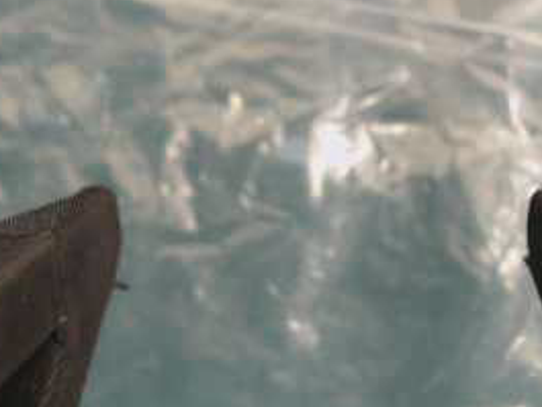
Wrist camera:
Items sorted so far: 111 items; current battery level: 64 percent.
What is the direct line distance between the point at (234, 225) and the point at (346, 72)? -> roughly 62mm
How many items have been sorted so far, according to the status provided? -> 111 items.
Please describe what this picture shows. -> The picture shows a crumpled, shiny, transparent plastic-like material over a blue-green background, with dark gripper fingers at the left and right edges.
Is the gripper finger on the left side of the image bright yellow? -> No, it is dark brown.
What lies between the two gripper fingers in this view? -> A shiny, wrinkled, clear plastic-like material lies between the two gripper fingers.
